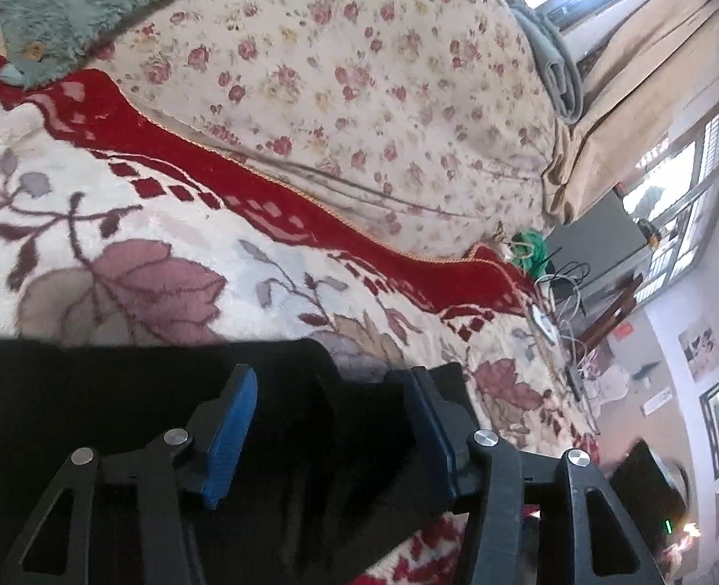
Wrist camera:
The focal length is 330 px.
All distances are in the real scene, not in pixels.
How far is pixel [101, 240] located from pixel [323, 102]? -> 33.8 cm
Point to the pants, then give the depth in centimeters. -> [63, 428], 8.1 cm
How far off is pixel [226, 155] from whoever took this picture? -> 35.9 cm
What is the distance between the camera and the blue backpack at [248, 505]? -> blue backpack not found
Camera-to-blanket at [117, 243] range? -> 16.8 cm
